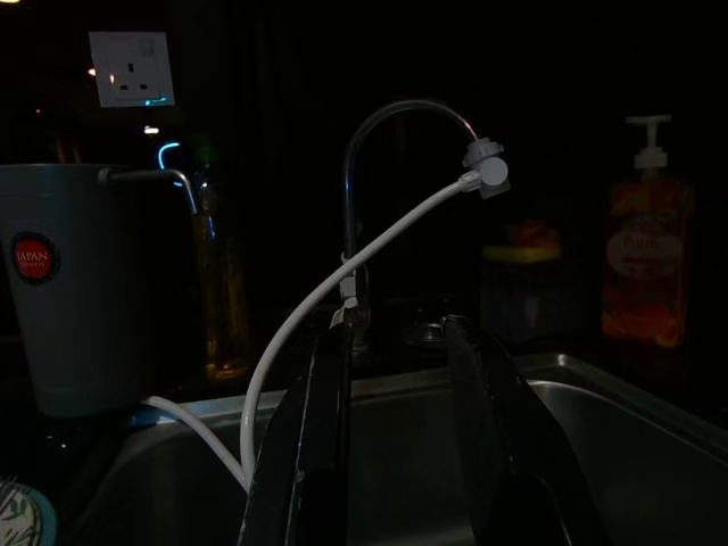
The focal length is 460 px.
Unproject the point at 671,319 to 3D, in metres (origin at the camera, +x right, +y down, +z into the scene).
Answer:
(0.348, 0.060, 0.517)

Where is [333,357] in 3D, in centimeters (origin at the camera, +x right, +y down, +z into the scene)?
(-0.6, 1.8, 8.9)

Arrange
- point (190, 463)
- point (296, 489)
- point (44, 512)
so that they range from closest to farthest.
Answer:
point (296, 489) < point (44, 512) < point (190, 463)

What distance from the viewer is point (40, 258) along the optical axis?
1.295ft

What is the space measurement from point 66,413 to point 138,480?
0.309ft

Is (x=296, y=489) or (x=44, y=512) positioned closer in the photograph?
(x=296, y=489)

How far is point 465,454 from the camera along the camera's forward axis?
8.1cm

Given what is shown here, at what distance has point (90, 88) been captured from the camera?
51.5cm

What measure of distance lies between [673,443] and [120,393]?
0.502 metres

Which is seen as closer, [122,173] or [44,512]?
[44,512]

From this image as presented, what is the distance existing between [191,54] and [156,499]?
0.468m

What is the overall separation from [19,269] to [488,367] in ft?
1.470

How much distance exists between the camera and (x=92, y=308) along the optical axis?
0.416m

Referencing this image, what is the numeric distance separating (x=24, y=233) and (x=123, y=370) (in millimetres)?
148

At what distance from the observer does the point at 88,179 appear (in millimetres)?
399

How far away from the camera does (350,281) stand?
1.717 feet

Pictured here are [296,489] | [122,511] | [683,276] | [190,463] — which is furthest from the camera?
[683,276]

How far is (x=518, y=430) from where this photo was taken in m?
0.069

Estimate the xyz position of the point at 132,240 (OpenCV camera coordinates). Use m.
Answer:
(-0.218, -0.024, 0.435)

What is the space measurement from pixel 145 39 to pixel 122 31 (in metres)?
0.025

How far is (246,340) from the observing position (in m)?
0.516

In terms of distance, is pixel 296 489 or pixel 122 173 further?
pixel 122 173

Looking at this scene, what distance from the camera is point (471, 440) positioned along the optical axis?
79mm
